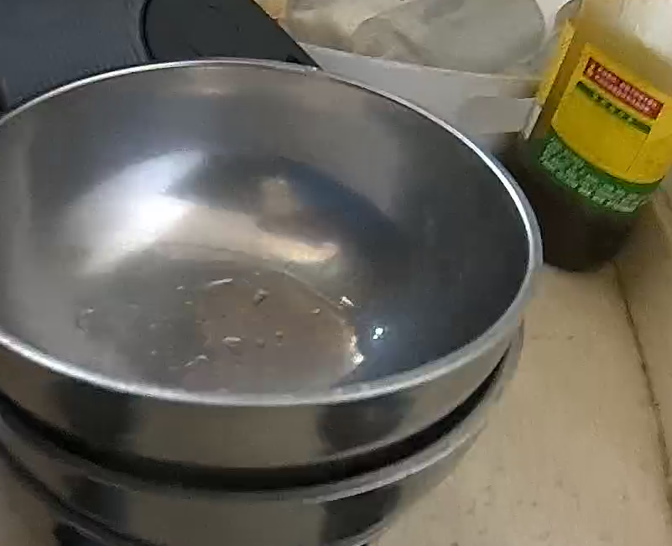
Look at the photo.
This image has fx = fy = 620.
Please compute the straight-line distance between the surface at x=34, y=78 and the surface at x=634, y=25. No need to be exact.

22 centimetres

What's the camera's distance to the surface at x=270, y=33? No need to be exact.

That's 20 centimetres.

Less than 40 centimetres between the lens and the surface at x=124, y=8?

Yes.

